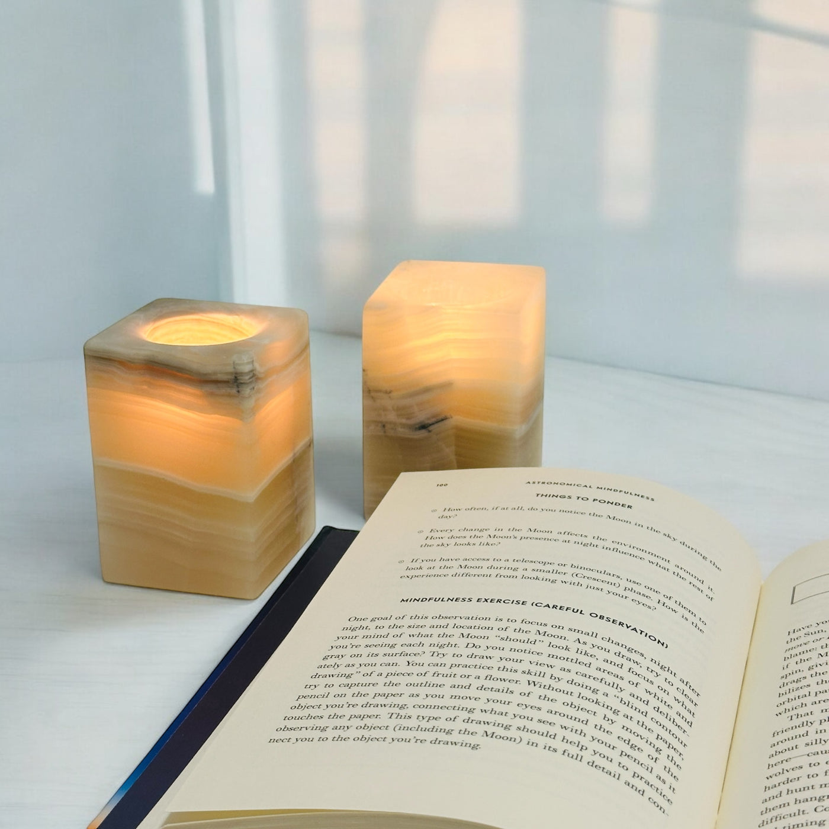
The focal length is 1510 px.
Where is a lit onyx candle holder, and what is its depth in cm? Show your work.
Pixel: (201, 446)
Endpoints: (198, 590), (203, 302)
Span in the image = √((203 - 198)² + (590 - 302)²) = 288 px
Physical span ≈ 11.0 cm
Distance from the camera = focal length × physical span / span in the image = 1510 × 11.0 / 288 = 57.7 cm
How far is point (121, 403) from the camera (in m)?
0.57
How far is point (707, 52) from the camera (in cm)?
75.8
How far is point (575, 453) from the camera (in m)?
0.72
